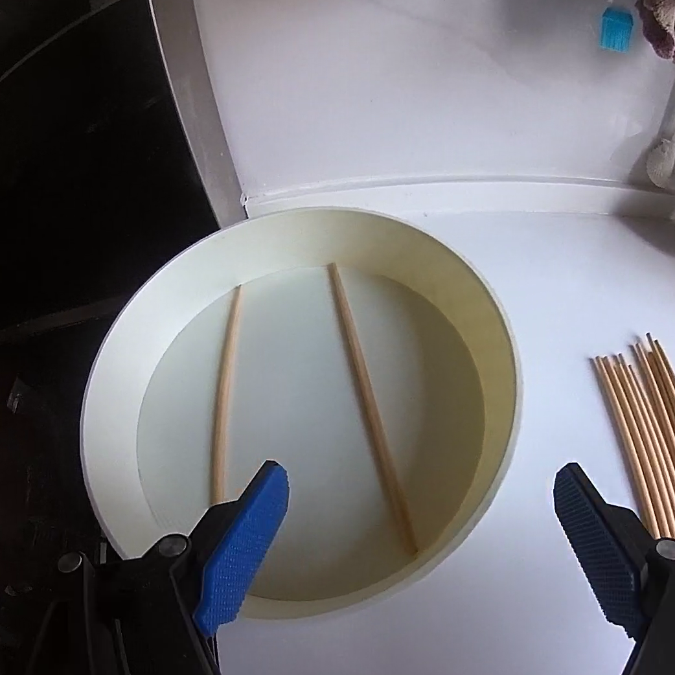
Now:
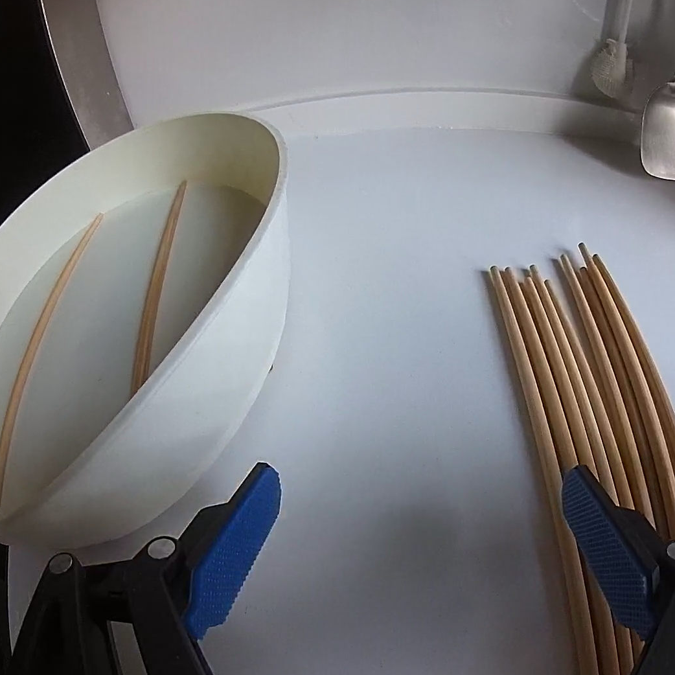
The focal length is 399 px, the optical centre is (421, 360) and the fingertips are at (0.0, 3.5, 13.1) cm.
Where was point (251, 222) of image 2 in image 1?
[424, 307]
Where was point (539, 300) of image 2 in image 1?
[626, 380]
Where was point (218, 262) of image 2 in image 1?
[413, 340]
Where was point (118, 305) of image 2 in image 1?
[313, 364]
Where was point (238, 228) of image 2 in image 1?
[411, 311]
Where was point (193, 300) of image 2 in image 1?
[406, 371]
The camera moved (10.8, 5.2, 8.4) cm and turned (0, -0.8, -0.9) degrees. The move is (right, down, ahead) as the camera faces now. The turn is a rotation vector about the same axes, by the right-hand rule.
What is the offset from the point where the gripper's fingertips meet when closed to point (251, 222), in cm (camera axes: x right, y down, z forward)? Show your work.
Same point in image 1: (424, 307)
Lens distortion: too large to triangulate
Depth ≈ 21.0 cm
Right of the camera ≈ -10.0 cm
Down from the camera ≈ -8.1 cm
From the fingertips = (right, down, depth) - fingertips = (-10.0, -8.1, 21.0) - (0.0, 3.5, 13.1) = (-10.0, -11.6, 7.9) cm
Is that point where the fingertips would close? no
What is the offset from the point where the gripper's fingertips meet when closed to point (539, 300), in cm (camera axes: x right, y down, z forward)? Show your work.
Same point in image 1: (626, 380)
Lens distortion: too large to triangulate
Depth ≈ 20.9 cm
Right of the camera ≈ 6.4 cm
Down from the camera ≈ -3.3 cm
From the fingertips = (right, down, depth) - fingertips = (6.4, -3.3, 20.9) - (0.0, 3.5, 13.1) = (6.4, -6.8, 7.8) cm
Is that point where the fingertips would close? no
